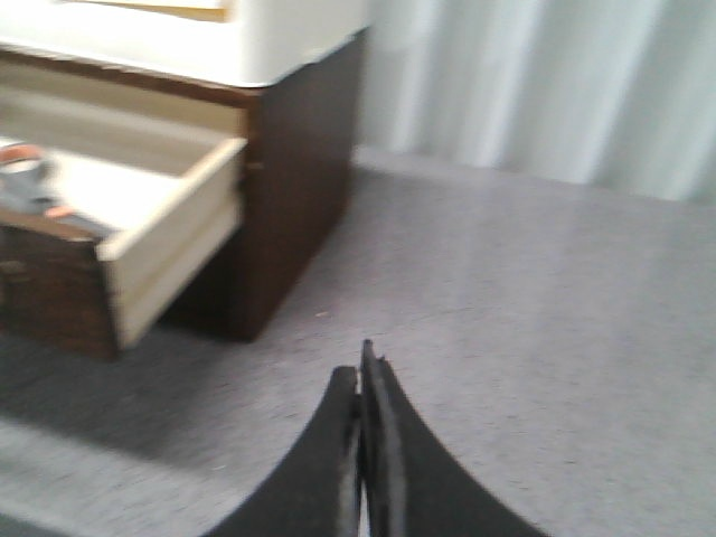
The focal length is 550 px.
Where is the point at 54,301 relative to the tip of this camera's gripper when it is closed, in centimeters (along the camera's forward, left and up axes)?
(14.8, 14.6, 1.0)

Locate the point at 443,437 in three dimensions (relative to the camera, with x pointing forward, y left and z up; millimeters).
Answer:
(392, -63, -129)

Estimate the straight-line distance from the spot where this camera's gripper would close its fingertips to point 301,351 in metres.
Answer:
0.341

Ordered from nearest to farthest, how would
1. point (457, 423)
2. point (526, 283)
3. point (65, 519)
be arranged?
1. point (65, 519)
2. point (457, 423)
3. point (526, 283)

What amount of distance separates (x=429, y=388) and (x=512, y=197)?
1.237 ft

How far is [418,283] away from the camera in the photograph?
545 mm

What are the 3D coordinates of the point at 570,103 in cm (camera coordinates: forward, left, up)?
(72.3, -28.1, 19.8)

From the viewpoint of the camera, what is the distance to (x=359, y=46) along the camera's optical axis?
21.07 inches

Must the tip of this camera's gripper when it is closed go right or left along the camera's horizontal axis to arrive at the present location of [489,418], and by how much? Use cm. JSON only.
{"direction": "right", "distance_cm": 9.7}

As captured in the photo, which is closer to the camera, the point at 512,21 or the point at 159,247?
the point at 159,247

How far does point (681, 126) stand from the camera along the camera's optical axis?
27.83 inches

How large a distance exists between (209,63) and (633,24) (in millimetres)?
549

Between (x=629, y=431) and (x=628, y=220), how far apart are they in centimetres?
36.0

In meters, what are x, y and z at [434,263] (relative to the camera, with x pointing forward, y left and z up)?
(0.576, -0.084, -0.008)

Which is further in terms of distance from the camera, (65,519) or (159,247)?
(65,519)

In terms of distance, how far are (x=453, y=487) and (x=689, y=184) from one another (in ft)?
2.669

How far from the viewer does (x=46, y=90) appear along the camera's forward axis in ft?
1.557

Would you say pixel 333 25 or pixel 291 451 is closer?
pixel 291 451

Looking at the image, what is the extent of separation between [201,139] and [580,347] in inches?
14.49

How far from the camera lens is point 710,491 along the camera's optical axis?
1.230 feet

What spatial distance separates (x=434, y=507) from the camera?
0.215 ft

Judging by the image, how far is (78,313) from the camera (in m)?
0.265

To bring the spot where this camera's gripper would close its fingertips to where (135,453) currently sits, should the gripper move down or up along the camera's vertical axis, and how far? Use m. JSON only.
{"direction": "down", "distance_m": 0.097}

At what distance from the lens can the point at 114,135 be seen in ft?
1.542

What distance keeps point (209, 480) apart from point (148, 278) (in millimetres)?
143

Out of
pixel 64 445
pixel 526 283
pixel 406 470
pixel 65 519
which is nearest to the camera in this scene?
pixel 406 470

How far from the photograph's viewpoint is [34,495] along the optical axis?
0.335 m
